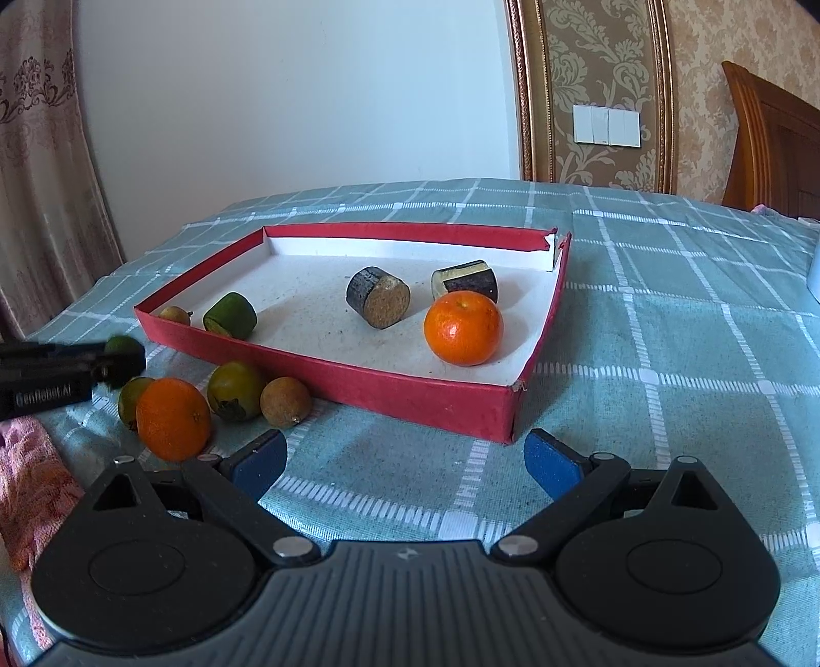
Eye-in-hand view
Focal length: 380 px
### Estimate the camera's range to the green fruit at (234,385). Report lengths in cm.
18.7cm

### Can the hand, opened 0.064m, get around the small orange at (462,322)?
yes

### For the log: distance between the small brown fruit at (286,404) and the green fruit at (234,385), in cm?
3.1cm

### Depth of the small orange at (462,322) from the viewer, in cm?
19.9cm

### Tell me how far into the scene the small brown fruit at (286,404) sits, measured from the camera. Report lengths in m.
0.184m

